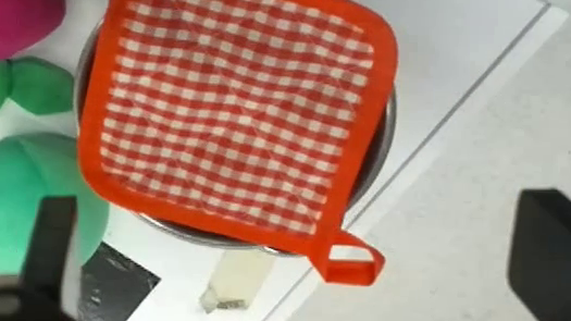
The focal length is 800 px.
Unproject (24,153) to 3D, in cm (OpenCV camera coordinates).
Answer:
(-11.4, -0.3, 33.8)

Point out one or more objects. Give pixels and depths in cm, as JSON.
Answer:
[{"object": "pot holder", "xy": [238, 101], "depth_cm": 30.4}, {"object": "green ball", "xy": [16, 182], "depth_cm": 33.1}]

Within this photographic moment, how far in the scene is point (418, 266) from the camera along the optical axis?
1.510m

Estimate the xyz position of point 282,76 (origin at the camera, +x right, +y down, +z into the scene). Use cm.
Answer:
(-0.2, -3.1, 29.5)

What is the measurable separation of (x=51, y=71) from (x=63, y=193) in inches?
2.33

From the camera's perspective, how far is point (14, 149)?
338 mm

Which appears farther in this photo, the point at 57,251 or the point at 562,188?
the point at 562,188

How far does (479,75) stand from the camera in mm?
358

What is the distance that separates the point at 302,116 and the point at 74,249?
0.178 m

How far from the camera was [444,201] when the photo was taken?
1.448m

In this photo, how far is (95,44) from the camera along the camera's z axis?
0.291 metres

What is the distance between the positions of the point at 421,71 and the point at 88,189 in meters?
0.154

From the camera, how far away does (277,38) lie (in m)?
0.288

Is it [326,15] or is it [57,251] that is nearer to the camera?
[57,251]

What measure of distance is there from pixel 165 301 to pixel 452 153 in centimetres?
103.9

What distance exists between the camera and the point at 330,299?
61.01 inches

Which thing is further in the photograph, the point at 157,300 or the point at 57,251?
the point at 157,300

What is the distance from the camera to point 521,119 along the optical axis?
1.366 meters
